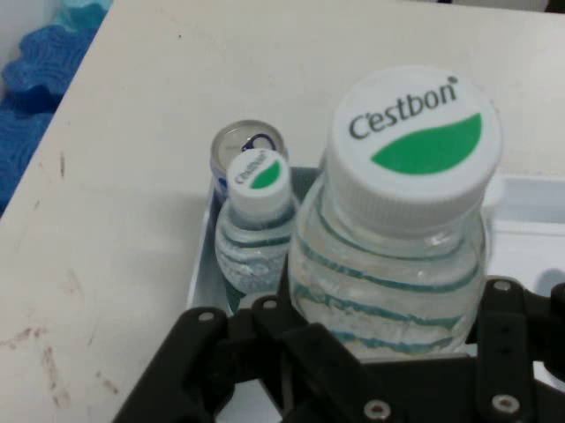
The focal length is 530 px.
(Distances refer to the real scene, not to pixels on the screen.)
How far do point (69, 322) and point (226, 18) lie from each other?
0.398 m

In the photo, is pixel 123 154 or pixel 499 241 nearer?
pixel 499 241

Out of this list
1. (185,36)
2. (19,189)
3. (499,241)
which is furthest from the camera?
(185,36)

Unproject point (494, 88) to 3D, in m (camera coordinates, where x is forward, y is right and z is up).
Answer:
(0.569, 0.224, 0.130)

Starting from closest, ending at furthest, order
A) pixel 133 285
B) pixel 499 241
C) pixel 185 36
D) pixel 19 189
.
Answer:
pixel 499 241, pixel 133 285, pixel 19 189, pixel 185 36

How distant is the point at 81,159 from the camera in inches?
20.82

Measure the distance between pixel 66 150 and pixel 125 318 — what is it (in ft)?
0.655

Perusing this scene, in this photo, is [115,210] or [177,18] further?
[177,18]

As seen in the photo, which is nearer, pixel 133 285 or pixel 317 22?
pixel 133 285

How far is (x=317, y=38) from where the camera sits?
62.2 centimetres

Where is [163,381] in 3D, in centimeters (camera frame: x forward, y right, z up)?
(11.3, -2.5, -3.6)

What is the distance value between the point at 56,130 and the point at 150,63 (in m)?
0.129

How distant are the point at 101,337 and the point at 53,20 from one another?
0.838 m

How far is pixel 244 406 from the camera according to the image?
39.4 centimetres

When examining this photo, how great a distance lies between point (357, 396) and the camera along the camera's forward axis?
9.6cm

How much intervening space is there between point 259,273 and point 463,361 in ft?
0.635

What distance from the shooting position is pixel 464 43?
610 mm

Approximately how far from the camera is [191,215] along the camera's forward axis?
490 mm

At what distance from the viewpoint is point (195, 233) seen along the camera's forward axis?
0.480 meters

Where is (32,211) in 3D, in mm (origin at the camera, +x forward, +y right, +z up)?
(497, -231, 0)

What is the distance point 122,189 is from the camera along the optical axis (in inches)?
19.99

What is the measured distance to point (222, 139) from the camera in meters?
0.362

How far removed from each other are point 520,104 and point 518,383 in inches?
20.31
